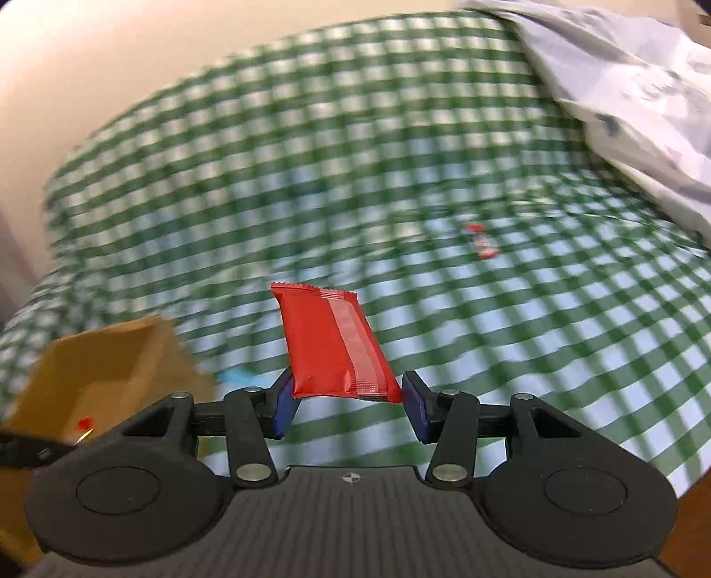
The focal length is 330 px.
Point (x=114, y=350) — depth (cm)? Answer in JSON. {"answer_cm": 39.6}
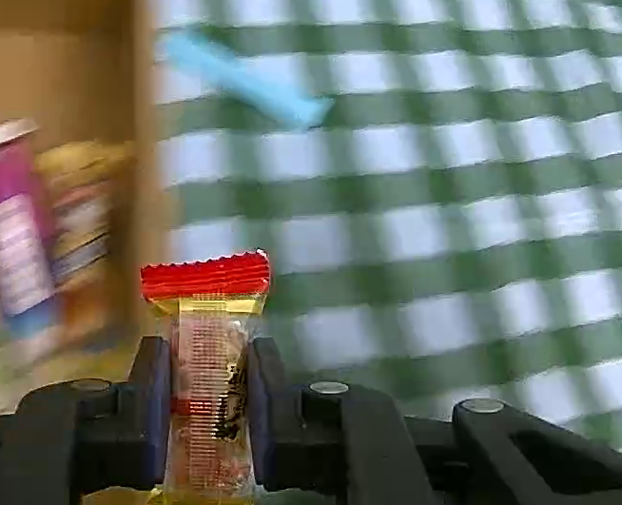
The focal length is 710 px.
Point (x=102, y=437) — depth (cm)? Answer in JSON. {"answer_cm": 9.5}
